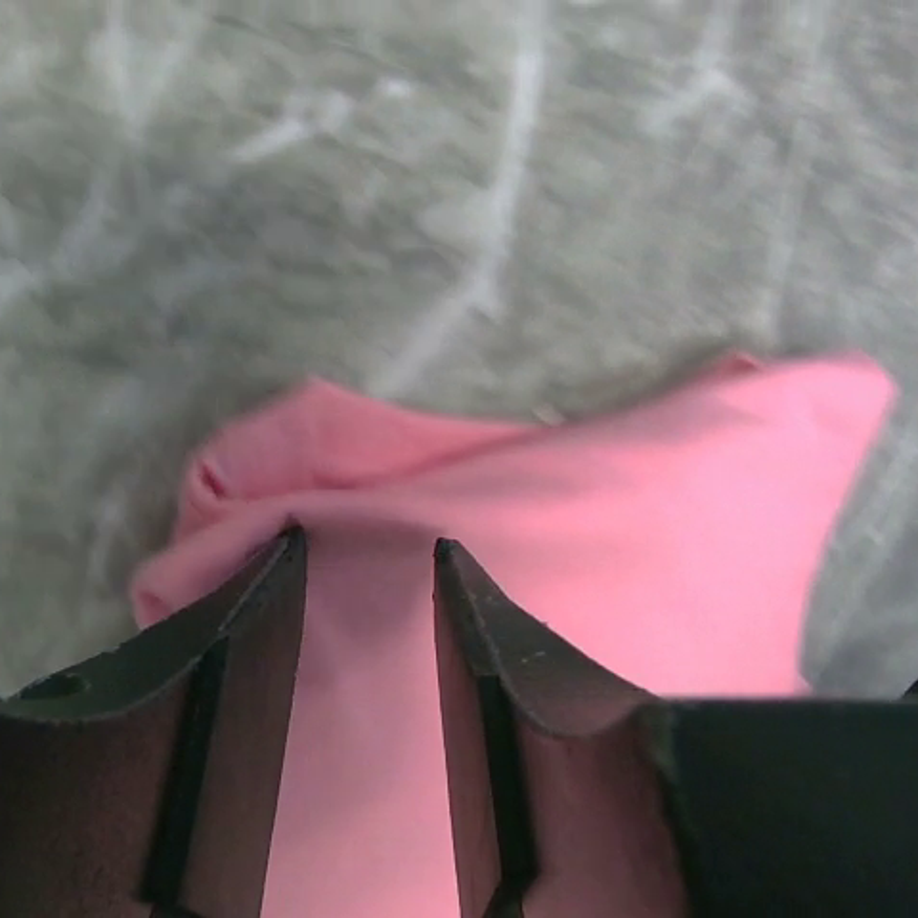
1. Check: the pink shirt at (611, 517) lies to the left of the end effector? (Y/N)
N
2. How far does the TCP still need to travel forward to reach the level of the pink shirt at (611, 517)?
2.9cm
